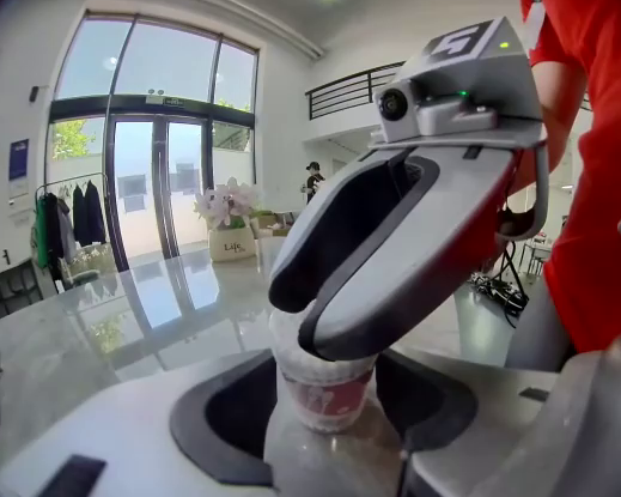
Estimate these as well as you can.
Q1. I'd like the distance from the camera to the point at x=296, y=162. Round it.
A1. 357 cm

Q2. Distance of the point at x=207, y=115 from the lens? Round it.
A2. 226 cm

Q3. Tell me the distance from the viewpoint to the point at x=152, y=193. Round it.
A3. 199 cm

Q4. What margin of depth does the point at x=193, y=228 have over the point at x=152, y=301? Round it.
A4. 228 cm

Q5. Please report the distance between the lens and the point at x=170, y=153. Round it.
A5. 206 cm

